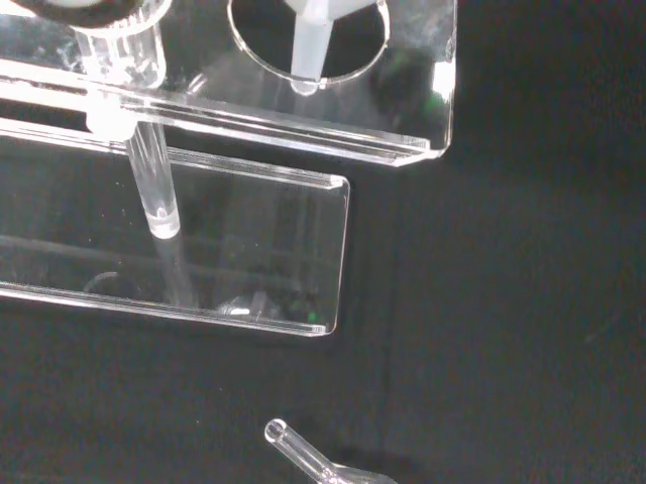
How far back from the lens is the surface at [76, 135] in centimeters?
35.8 centimeters.
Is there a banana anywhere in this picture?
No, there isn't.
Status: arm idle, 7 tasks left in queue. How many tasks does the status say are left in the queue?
There are 7 tasks left in the queue.
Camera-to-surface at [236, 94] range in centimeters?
16.6 centimeters.
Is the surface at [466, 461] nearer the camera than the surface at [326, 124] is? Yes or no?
No.
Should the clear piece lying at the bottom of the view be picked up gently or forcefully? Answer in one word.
Gently
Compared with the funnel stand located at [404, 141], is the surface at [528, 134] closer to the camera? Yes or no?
No.
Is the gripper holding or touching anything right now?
No gripper fingers can be clearly seen, so I can't tell whether it is holding anything.
